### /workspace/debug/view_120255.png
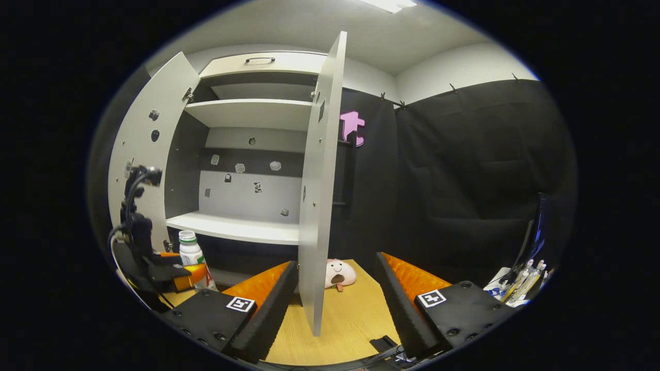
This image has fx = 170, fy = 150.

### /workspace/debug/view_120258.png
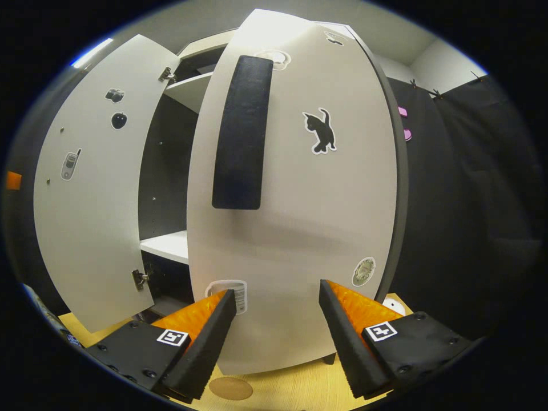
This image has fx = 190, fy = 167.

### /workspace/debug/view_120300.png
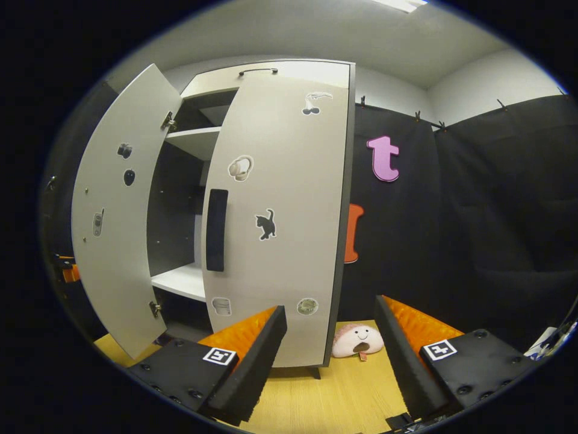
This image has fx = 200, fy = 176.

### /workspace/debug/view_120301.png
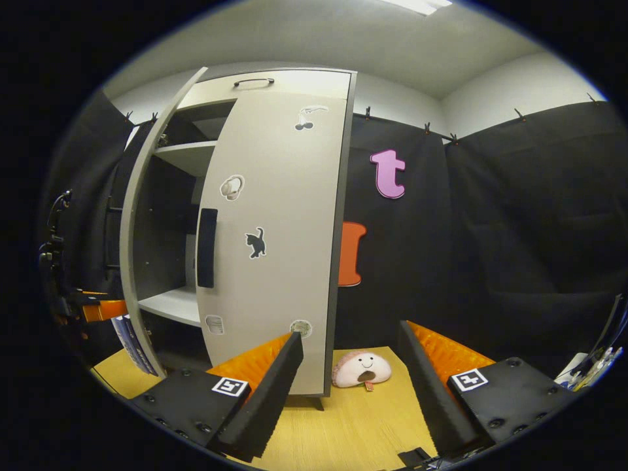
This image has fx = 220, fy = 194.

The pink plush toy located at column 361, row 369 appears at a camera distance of 55 cm.
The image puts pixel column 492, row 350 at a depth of 54 cm.
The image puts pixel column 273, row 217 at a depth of 38 cm.
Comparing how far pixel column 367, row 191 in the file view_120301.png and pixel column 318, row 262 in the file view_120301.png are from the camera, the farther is pixel column 367, row 191 in the file view_120301.png.
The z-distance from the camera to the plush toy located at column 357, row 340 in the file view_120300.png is 52 cm.
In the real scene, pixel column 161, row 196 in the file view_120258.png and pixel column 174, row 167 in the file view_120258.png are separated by 10 cm, point to point.
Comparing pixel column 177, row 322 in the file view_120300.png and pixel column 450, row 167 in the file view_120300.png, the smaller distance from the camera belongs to pixel column 177, row 322 in the file view_120300.png.
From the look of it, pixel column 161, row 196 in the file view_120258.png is 41 cm from the camera.
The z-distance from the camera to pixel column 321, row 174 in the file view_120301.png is 40 cm.
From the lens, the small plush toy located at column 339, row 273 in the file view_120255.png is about 65 cm away.
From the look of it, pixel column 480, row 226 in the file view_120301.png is 78 cm from the camera.
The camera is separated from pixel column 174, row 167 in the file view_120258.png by 45 cm.
